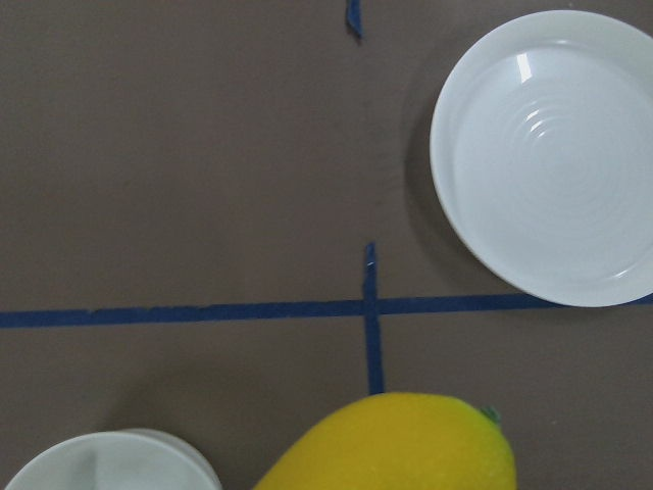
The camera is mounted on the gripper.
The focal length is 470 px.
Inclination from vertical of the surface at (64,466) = 30°
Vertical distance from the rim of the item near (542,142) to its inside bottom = 1.1 cm
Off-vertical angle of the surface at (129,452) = 64°
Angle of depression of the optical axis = 85°
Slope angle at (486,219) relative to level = 5°
